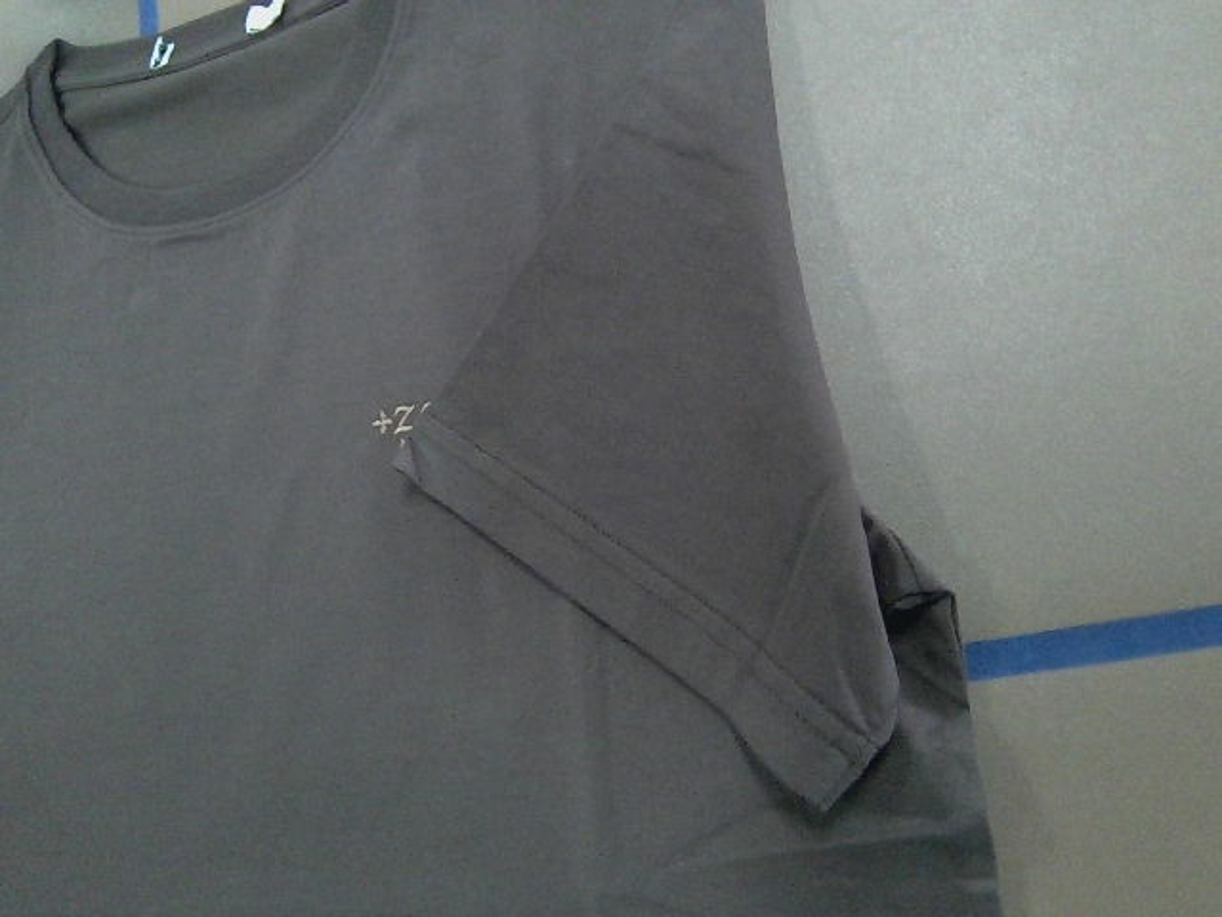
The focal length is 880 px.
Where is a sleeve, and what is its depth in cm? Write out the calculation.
Position in the image: (634, 430)
Opposite edges: (405, 473), (827, 389)
Span in the image = sqrt((827 - 405)^2 + (473 - 389)^2) = 430 px
Physical span ≈ 14.1 cm
Distance = focal length * physical span / span in the image = 880 * 14.1 / 430 = 28.9 cm
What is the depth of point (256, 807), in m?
0.293
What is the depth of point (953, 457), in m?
0.246
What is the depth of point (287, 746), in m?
0.294
